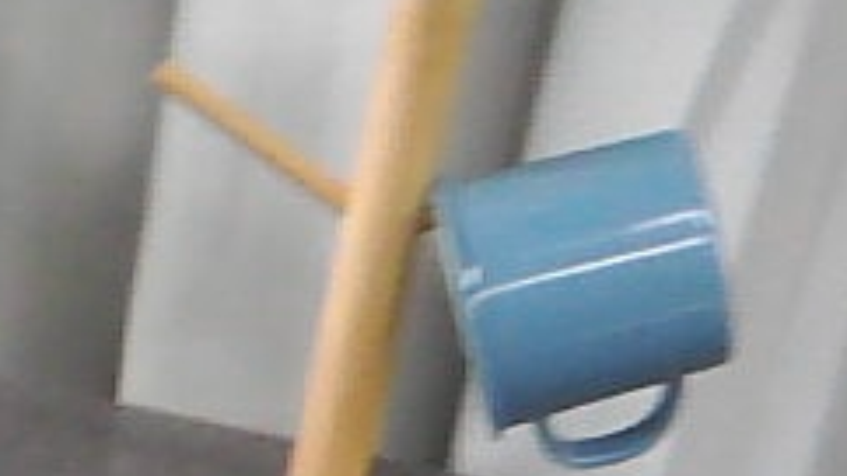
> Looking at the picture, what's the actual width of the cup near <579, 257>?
My estimate is 2.7 in.
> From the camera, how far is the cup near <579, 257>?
Close to 17.2 in.
